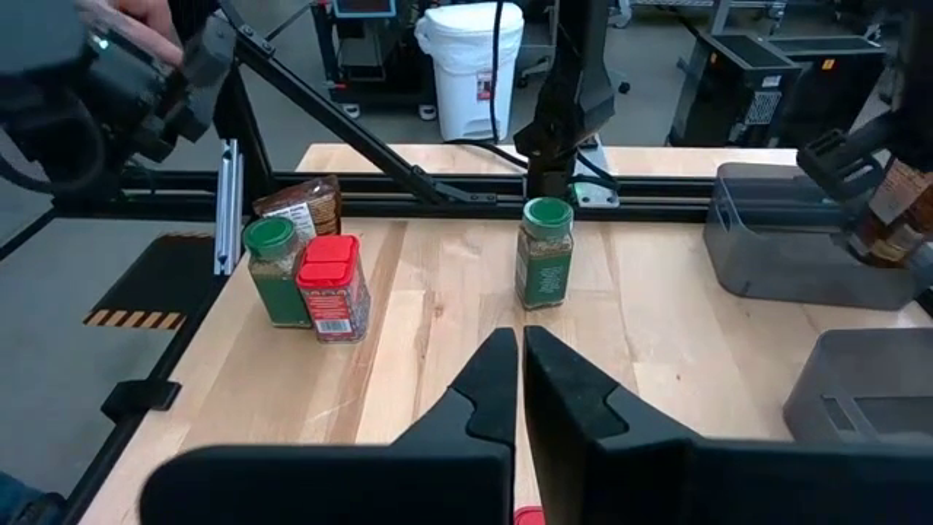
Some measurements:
True or false: from the camera, it is false that the green-lidded jar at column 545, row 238 is right of the brown packet at column 306, row 203?
A. true
B. false
B
Suppose the brown packet at column 306, row 203 gets flicked horizontally so it leaves the picture as soon as possible. Does it go right or left?
A. left
B. right
A
